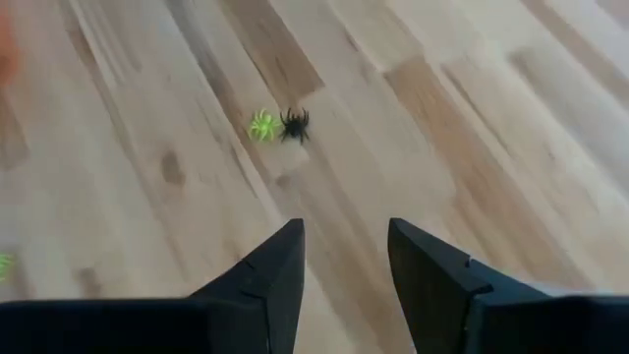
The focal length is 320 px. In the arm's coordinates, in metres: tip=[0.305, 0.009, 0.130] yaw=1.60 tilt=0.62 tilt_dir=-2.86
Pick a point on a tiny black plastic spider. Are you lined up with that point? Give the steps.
Tiny black plastic spider: pixel (294, 124)
Where the gripper would land if lowered straight down: (367, 243)
Gap right in the picture ≈ -0.058 m
Gap up in the picture ≈ 0.100 m
Picture right, in the arm's axes = (cos(yaw), sin(yaw)) = (cos(1.60), sin(1.60)) = (-0.029, 1.000)
Picture up, in the arm's axes = (-sin(yaw), cos(yaw)) = (-1.000, -0.029)
Move = gap right × picture right + gap up × picture up = -0.058 × (-0.029, 1.000) + 0.100 × (-1.000, -0.029) = (-0.098, -0.061) m
New position = tip + move = (0.305, 0.009) + (-0.098, -0.061) = (0.207, -0.052) m
Distance to move = √((-0.098)² + (-0.061)²) = 0.115 m
Lined up (within 0.02 m)? 0.115 ≥ 0.02, so no
